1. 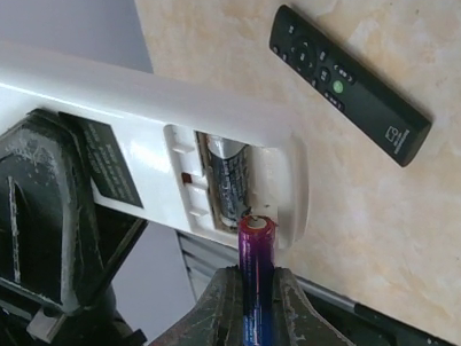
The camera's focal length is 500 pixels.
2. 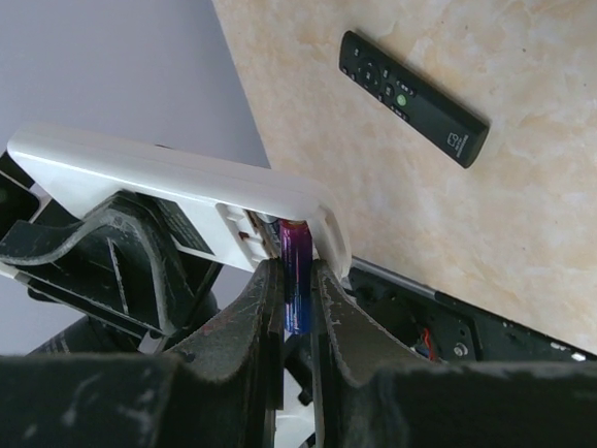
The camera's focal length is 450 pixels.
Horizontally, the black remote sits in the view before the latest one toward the right.
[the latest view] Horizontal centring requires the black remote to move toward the left.
